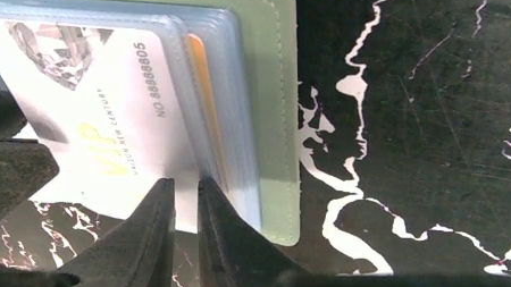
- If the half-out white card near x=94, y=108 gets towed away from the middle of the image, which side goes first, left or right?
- left
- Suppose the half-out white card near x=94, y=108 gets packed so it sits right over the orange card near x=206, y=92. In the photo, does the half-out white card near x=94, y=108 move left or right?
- right
